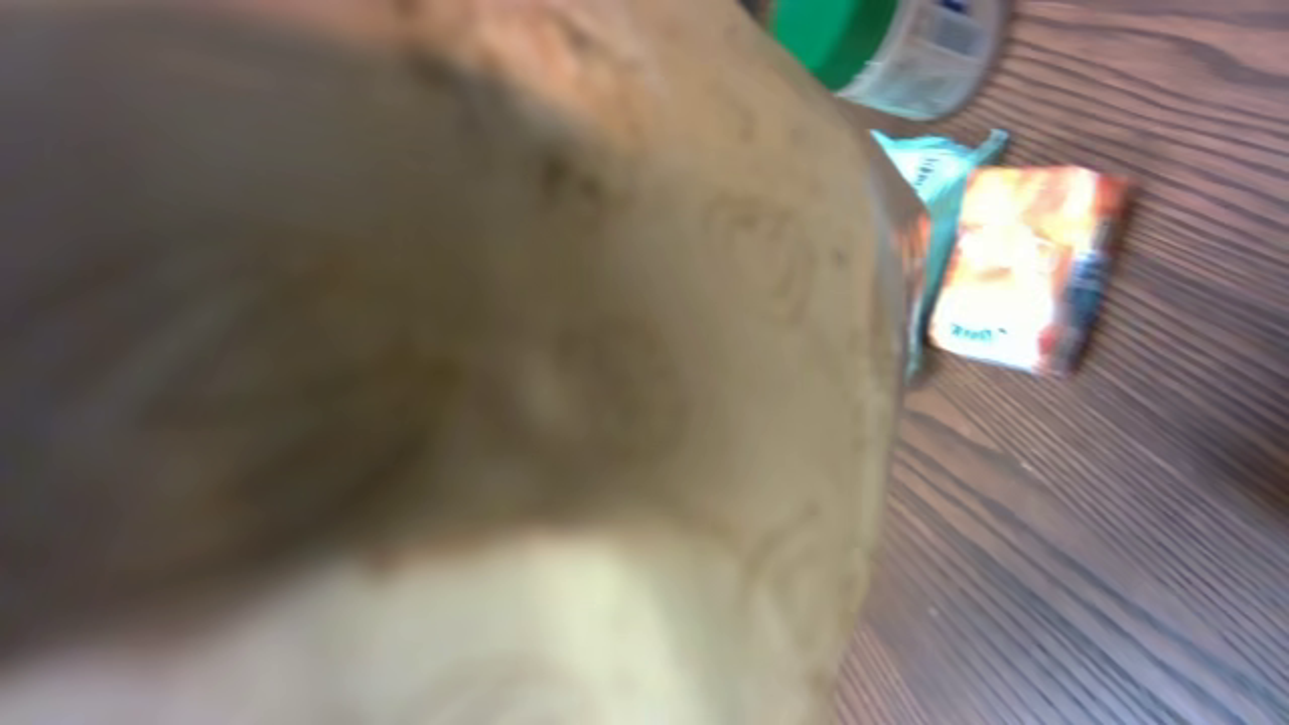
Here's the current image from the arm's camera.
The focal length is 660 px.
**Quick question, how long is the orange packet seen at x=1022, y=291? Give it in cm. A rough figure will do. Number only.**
7

